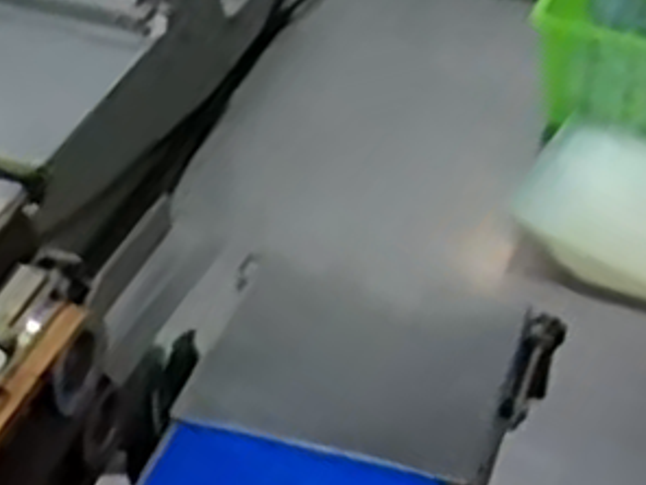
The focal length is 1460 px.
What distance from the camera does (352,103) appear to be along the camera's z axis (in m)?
1.287

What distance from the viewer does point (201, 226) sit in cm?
101.5

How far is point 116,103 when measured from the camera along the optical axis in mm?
1144

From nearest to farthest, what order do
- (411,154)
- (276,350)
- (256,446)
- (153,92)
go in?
(256,446), (276,350), (153,92), (411,154)

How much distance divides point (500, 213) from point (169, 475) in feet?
1.988

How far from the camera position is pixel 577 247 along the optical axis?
3.406ft

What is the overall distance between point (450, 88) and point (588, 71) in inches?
5.39

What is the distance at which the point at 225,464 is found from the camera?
2.341ft

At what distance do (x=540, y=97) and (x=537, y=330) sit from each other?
0.443 m

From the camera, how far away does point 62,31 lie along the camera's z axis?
1.121 meters

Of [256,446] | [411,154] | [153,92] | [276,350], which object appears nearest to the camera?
[256,446]

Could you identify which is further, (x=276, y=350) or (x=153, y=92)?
(x=153, y=92)

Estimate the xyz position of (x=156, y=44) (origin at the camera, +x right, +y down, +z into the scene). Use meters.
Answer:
(-0.124, -0.146, 1.117)

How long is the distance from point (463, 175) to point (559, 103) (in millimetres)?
111

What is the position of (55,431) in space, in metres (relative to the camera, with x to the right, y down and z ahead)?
(-0.120, 0.085, 0.659)

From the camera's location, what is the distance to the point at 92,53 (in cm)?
112.5

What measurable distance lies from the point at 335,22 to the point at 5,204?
2.197ft

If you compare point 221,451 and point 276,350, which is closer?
point 221,451

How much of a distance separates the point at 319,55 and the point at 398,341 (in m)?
0.508

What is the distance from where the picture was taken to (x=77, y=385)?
2.197 feet

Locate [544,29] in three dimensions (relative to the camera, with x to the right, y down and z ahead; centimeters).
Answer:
(17.4, -16.6, 115.7)

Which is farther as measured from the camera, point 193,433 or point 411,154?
point 411,154

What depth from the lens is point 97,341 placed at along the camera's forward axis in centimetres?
67.6
